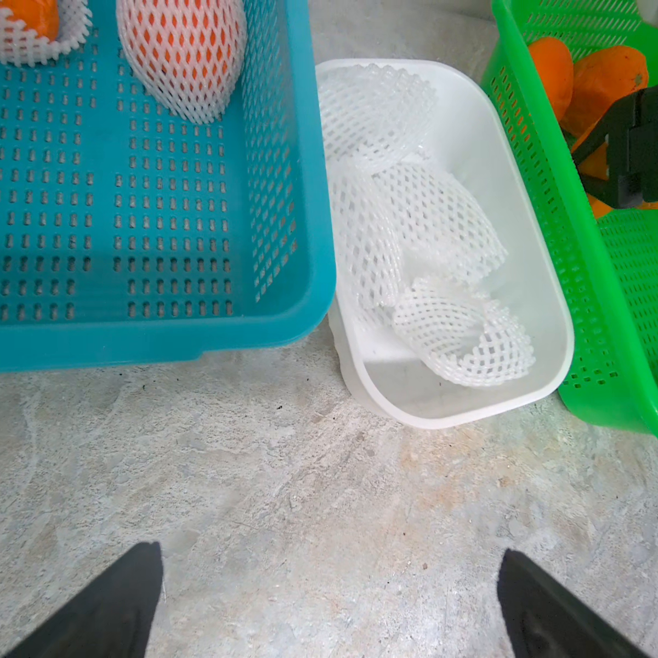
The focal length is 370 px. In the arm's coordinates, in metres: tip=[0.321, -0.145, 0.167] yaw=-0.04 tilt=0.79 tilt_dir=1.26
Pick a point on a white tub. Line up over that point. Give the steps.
White tub: pixel (448, 418)
Going straight down, the gripper lands at: (273, 499)
Gap right in the picture ≈ 0.091 m
Gap up in the picture ≈ 0.044 m
Picture right, in the arm's axes = (cos(yaw), sin(yaw)) = (cos(-0.04), sin(-0.04)) = (0.999, -0.040)
Picture up, in the arm's axes = (-sin(yaw), cos(yaw)) = (0.040, 0.999)
Move = gap right * picture right + gap up * picture up = 0.091 * (0.999, -0.040) + 0.044 * (0.040, 0.999) = (0.093, 0.040) m
Goal = tip + move = (0.321, -0.145) + (0.093, 0.040) = (0.414, -0.105) m
Distance to move = sqrt(0.093^2 + 0.040^2) = 0.101 m
Lined up to begin with (within 0.02 m)? 0.101 >= 0.02, so no
